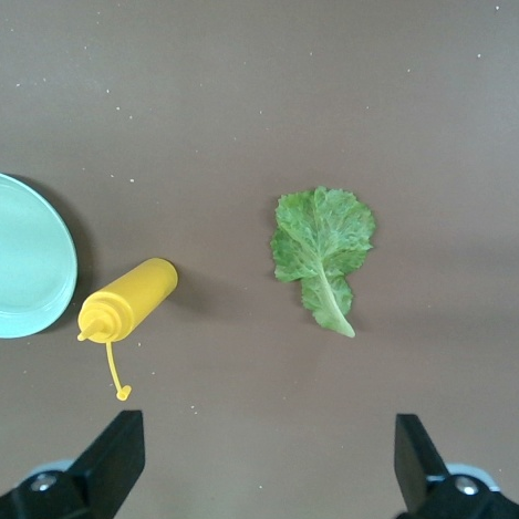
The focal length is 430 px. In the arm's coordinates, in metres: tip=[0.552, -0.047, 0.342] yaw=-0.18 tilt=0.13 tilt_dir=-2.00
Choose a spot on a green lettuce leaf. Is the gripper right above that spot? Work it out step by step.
Green lettuce leaf: pixel (319, 244)
Spot straight below the gripper: (298, 250)
Error right in the picture ≈ 0.024 m
Error up in the picture ≈ 0.009 m
Picture right, in the arm's axes = (cos(yaw), sin(yaw)) = (cos(-0.18), sin(-0.18)) = (0.984, -0.179)
Picture up, in the arm's axes = (-sin(yaw), cos(yaw)) = (0.179, 0.984)
Move = error right · picture right + error up · picture up = 0.024 · (0.984, -0.179) + 0.009 · (0.179, 0.984) = (0.025, 0.005) m
New position = tip + move = (0.552, -0.047) + (0.025, 0.005) = (0.577, -0.042) m
Length of the move = √(0.025² + 0.005²) = 0.025 m
Lined up (within 0.02 m)? 0.025 ≥ 0.02, so no
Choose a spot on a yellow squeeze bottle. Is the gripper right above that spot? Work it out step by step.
Yellow squeeze bottle: pixel (115, 309)
Spot straight below the gripper: (298, 250)
Error right in the picture ≈ -0.153 m
Error up in the picture ≈ -0.024 m
Picture right, in the arm's axes = (cos(yaw), sin(yaw)) = (cos(-0.18), sin(-0.18)) = (0.984, -0.179)
Picture up, in the arm's axes = (-sin(yaw), cos(yaw)) = (0.179, 0.984)
Move = error right · picture right + error up · picture up = -0.153 · (0.984, -0.179) + (-0.024) · (0.179, 0.984) = (-0.155, 0.004) m
New position = tip + move = (0.552, -0.047) + (-0.155, 0.004) = (0.397, -0.043) m
Length of the move = √((-0.155)² + 0.004²) = 0.155 m
Lined up (within 0.02 m)? 0.155 ≥ 0.02, so no
